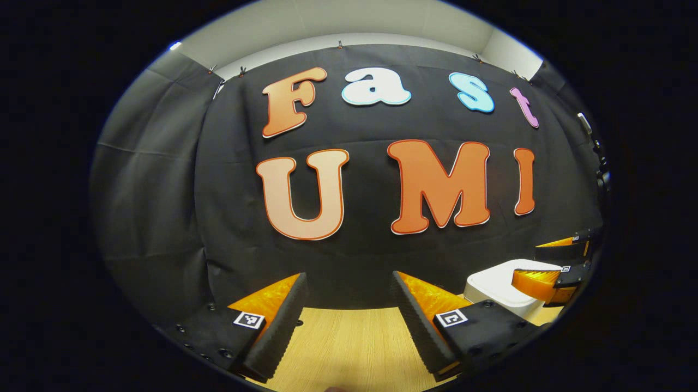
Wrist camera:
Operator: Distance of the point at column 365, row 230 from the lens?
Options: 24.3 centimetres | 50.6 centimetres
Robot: 50.6 centimetres
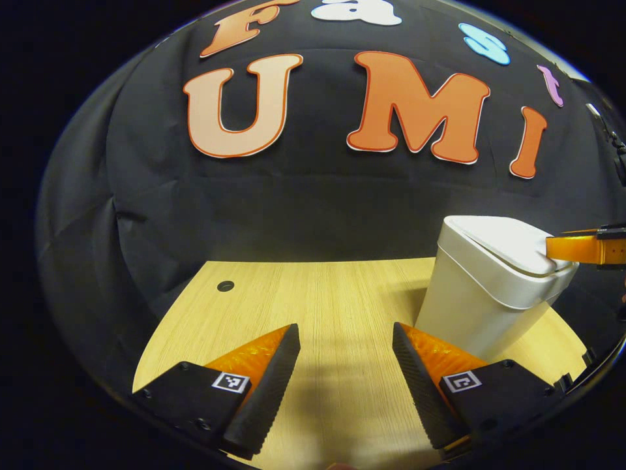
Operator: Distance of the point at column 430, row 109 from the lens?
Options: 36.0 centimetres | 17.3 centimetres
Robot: 36.0 centimetres
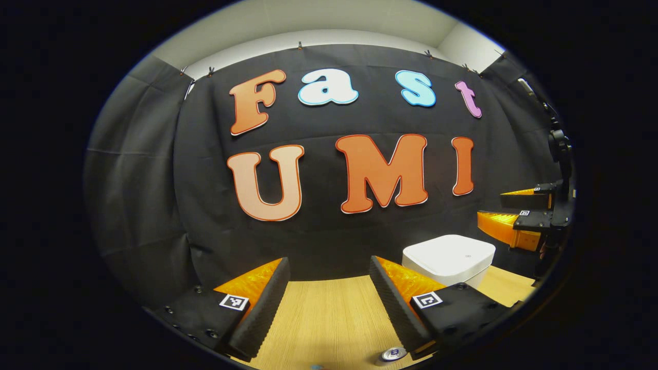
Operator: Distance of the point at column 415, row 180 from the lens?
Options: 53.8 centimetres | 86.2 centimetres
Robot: 53.8 centimetres
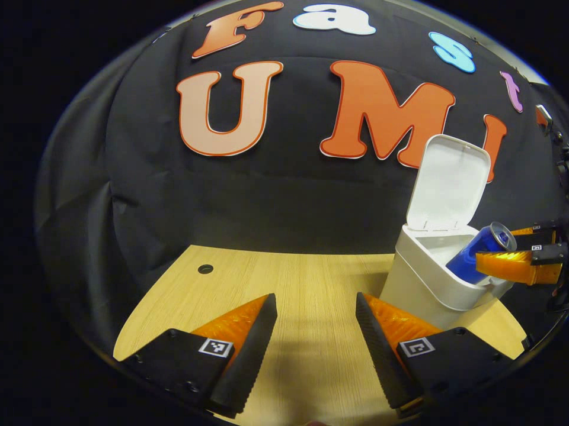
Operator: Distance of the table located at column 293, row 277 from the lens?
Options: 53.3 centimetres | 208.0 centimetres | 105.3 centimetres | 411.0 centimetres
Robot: 53.3 centimetres
